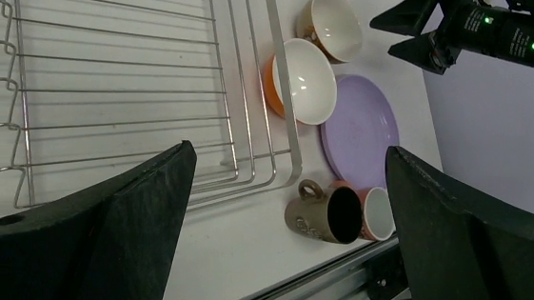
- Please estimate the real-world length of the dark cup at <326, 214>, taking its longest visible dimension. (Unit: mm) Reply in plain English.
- At full length, the dark cup at <326, 214> measures close to 94 mm.
